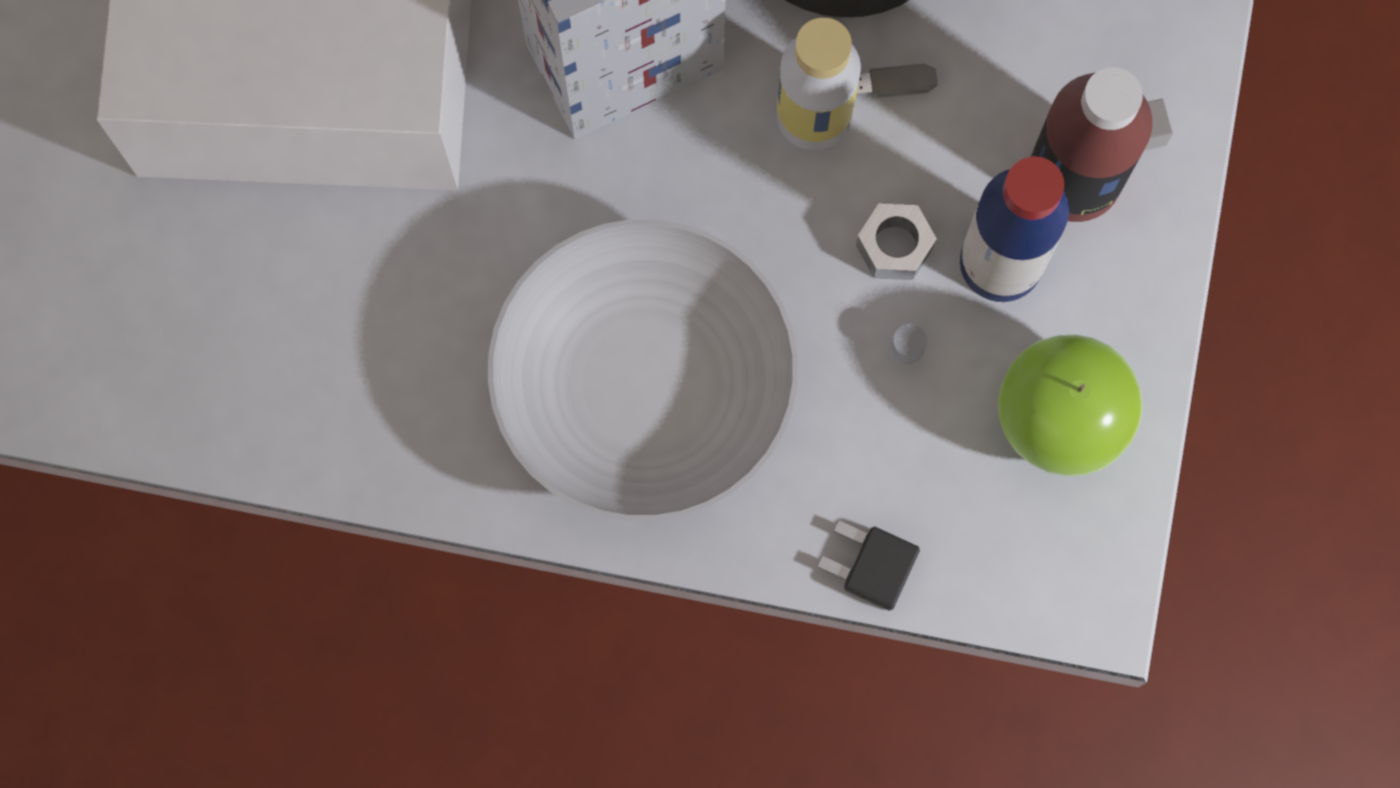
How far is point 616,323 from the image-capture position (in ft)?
4.56

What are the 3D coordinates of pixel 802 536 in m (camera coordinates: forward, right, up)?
(1.367, 0.057, -0.080)

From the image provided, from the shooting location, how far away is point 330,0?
1.33 metres

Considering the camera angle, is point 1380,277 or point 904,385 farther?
point 1380,277

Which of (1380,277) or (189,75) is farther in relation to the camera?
(1380,277)

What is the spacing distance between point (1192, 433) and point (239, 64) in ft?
3.95

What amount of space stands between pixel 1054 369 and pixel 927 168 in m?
0.16

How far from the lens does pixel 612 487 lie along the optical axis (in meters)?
1.36

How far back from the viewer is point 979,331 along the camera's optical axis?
139.3 centimetres

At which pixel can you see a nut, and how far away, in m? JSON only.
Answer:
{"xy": [905, 221], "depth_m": 1.393}

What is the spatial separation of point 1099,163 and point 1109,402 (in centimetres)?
12.8

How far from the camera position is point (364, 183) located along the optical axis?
140.6 cm

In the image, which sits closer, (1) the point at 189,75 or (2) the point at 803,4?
(1) the point at 189,75

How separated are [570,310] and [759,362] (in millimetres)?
111

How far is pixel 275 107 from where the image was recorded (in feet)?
4.32

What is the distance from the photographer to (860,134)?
1420mm

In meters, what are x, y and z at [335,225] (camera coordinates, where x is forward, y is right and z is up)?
(1.407, -0.209, 0.097)

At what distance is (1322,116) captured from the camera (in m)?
2.35
